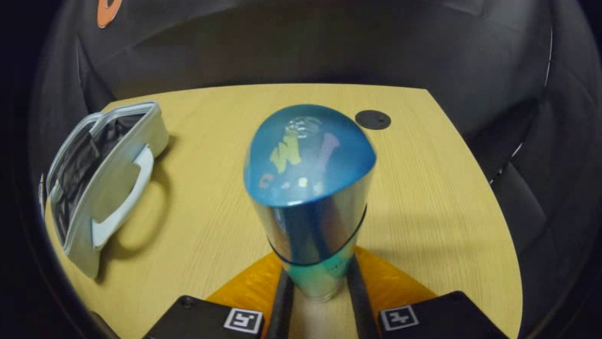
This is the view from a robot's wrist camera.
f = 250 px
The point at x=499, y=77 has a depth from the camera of 17 inches.
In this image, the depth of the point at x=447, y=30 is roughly 15 inches.
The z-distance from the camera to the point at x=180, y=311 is 3 inches.
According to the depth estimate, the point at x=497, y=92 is 18 inches from the camera.
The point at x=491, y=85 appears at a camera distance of 18 inches.
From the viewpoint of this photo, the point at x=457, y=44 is 16 inches away.
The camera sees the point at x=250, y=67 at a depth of 22 inches.
